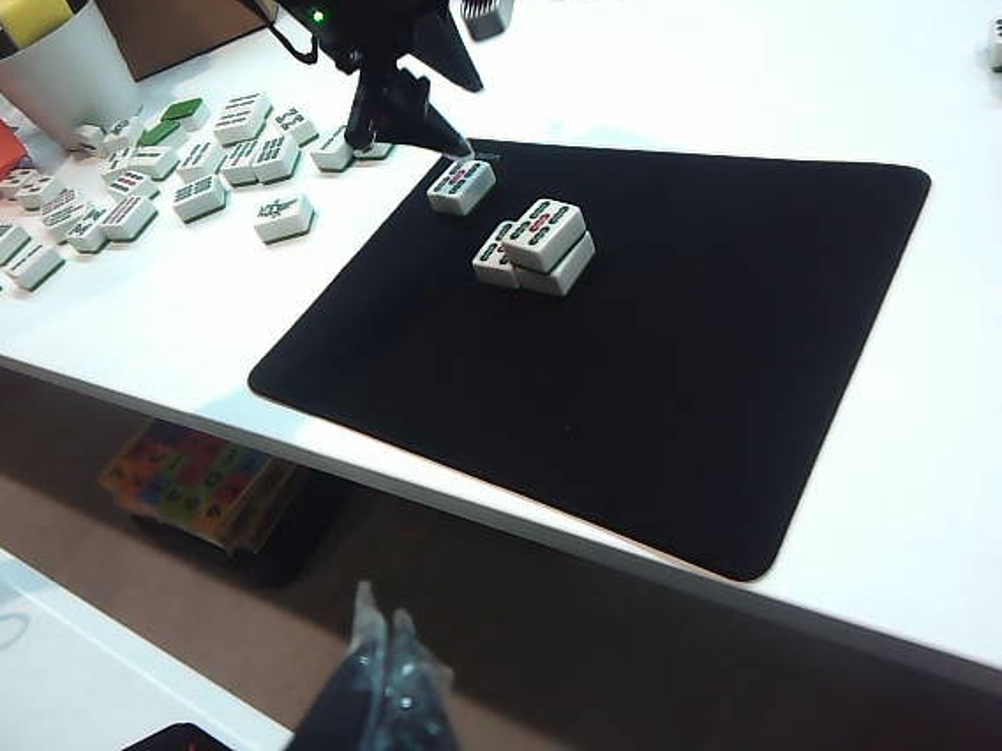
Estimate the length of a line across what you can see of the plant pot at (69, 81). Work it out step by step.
Physical span ≈ 13.2 cm
Opposite edges: (22, 110), (119, 53)
Apparent span = sqrt((119 - 22)^2 + (110 - 53)^2) = 113 px
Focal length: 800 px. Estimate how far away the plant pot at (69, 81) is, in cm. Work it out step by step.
Depth = focal length * physical span / apparent span = 800 * 13.2 / 113 = 93.5 cm
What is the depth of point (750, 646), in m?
1.097
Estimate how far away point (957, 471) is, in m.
0.348
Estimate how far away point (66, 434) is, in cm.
195.1
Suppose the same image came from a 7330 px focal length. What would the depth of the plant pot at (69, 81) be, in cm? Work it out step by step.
Depth = focal length * physical span / apparent span = 7330 * 13.2 / 113 = 856.2 cm
